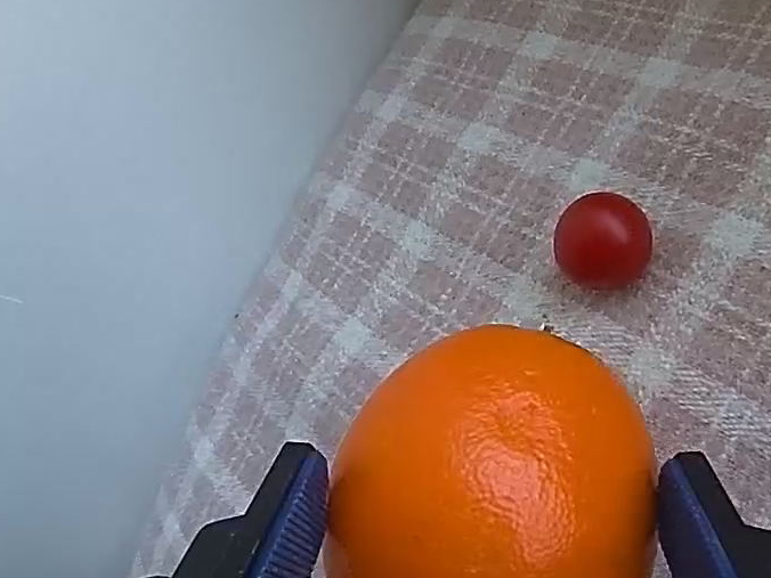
For a two-finger grasp, how wide is the red tomato at (605, 236)? -> 1.0 inches or so.
Which is closer: the big orange at (490, 488), the red tomato at (605, 236)? -> The big orange is nearer.
